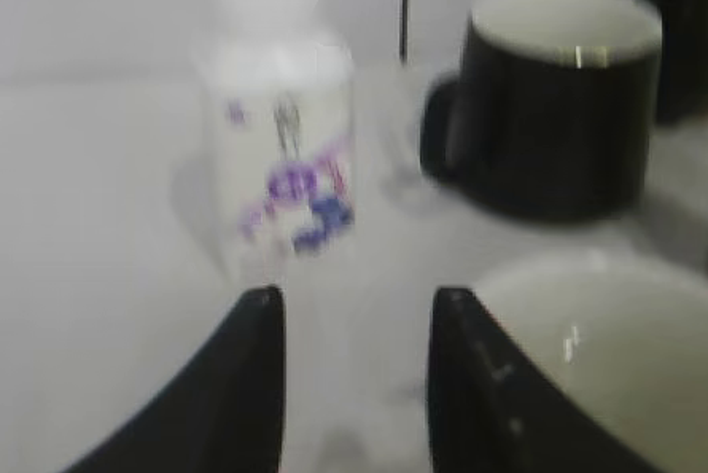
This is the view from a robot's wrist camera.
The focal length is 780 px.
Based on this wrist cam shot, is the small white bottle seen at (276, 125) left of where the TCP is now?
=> yes
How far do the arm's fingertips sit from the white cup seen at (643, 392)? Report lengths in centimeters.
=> Looks like 11.6 cm.
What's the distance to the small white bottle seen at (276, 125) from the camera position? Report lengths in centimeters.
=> It's roughly 27.8 cm from the lens.
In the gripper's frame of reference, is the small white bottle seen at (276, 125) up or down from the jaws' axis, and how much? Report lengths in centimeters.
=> Move the gripper 2.1 cm down.
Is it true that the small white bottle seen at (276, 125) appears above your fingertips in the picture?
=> Yes.
